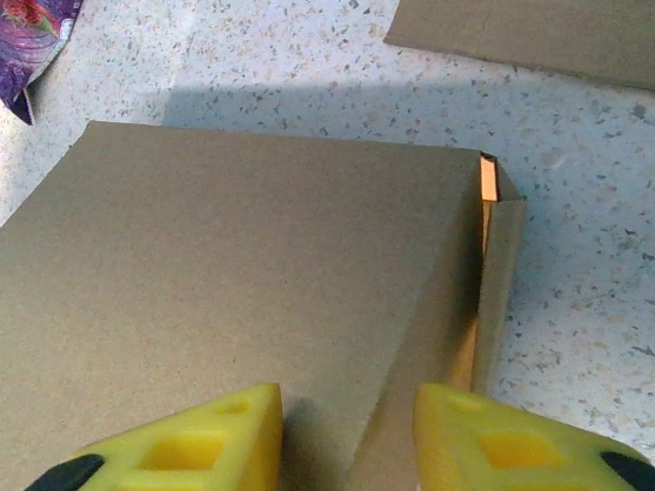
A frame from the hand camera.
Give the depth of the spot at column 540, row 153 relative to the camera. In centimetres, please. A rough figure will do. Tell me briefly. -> Looks like 14 centimeters.
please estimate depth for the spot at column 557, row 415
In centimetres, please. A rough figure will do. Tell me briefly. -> That's 14 centimeters.
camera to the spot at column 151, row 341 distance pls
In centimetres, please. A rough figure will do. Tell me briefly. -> It's about 12 centimeters away.
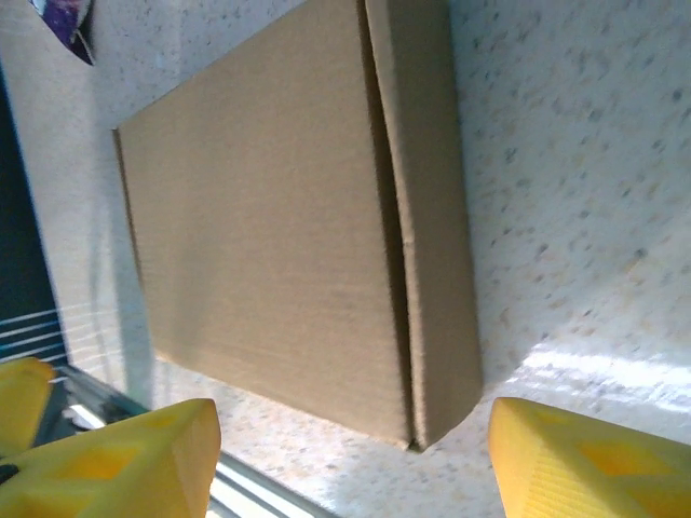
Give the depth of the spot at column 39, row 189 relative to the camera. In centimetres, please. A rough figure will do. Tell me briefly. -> Looks like 57 centimeters.
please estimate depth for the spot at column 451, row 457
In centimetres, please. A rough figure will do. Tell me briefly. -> That's 17 centimeters.
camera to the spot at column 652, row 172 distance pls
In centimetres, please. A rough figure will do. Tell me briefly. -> It's about 11 centimeters away.
